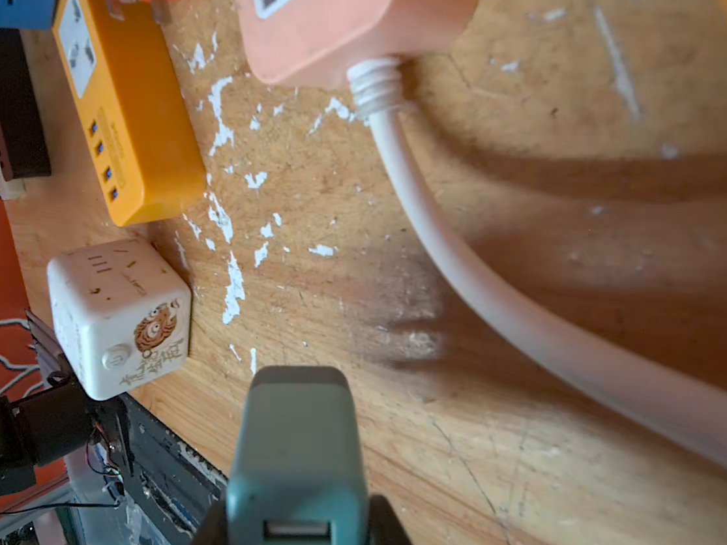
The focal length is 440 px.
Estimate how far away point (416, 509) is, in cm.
15.0
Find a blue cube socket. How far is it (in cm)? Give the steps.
Location: (296, 497)
Edge pixels: (227, 517), (366, 517)
Span in the image = 366 - 227 = 139 px
True span ≈ 2.4 cm
Distance = focal length * true span / span in the image = 440 * 2.4 / 139 = 7.6 cm
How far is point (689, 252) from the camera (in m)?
0.082
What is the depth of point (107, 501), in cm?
53.0
